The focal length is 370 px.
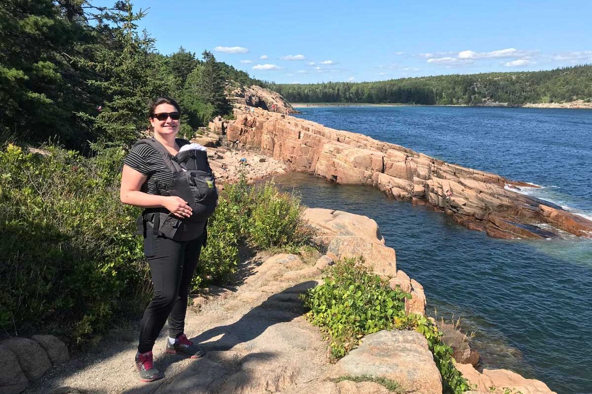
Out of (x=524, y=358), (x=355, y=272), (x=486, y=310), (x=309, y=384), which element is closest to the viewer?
(x=309, y=384)

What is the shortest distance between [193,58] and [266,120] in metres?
27.9

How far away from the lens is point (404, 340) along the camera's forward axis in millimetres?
3977

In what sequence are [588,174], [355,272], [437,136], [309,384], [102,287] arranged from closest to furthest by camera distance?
[309,384] < [102,287] < [355,272] < [588,174] < [437,136]

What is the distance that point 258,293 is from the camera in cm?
568

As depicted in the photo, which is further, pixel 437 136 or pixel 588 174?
pixel 437 136

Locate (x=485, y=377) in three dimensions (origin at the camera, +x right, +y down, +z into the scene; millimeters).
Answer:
(3356, 3212, 6496)

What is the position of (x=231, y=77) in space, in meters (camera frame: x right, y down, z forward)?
(-12.19, -22.60, 69.31)

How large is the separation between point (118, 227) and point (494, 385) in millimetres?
6742

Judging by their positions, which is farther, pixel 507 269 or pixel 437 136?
pixel 437 136

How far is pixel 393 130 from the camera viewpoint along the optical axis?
213ft

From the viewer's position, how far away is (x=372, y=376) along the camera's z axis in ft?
11.3

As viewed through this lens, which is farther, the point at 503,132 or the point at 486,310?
the point at 503,132

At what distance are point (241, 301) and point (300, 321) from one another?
39.7 inches

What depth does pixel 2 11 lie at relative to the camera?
1188 centimetres

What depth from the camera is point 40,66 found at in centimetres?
1209

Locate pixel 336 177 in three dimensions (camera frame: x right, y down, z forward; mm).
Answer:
(3503, -1656, 31516)

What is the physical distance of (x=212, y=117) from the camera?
4338 cm

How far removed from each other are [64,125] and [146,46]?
406cm

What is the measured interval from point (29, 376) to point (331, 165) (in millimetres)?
29612

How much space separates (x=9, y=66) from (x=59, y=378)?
1193 cm

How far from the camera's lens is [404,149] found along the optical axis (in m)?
35.0

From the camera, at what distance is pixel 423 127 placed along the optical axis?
70.4 metres
